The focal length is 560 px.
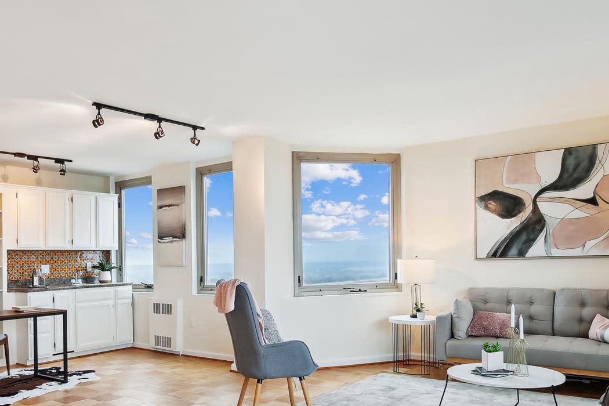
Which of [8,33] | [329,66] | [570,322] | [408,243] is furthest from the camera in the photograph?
[408,243]

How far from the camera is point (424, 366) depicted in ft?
19.6

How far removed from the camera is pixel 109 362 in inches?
246

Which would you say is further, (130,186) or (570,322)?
(130,186)

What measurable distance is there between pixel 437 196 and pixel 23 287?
16.4ft

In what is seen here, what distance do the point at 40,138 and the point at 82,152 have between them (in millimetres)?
770

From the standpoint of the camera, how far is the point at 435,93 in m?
4.67

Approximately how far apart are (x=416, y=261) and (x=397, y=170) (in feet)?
4.18

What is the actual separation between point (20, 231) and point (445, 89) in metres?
5.02

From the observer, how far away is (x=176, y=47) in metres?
3.41

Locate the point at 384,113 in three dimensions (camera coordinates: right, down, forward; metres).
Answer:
(0.68, -0.77, 5.26)

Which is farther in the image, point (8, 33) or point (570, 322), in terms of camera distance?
point (570, 322)

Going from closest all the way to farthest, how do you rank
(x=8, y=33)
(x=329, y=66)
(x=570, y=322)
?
1. (x=8, y=33)
2. (x=329, y=66)
3. (x=570, y=322)

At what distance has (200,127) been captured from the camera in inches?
212

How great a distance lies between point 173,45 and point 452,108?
2711 millimetres

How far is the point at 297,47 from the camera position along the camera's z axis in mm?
3547

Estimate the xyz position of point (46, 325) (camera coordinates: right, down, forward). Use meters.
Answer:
(-3.07, 1.44, 6.17)

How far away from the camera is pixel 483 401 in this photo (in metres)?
4.76

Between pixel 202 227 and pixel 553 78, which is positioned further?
pixel 202 227

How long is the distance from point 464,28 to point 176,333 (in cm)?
496

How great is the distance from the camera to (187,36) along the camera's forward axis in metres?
3.27

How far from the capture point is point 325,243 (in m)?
6.48

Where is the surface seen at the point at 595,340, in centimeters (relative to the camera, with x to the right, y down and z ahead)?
(250, 123, 515)
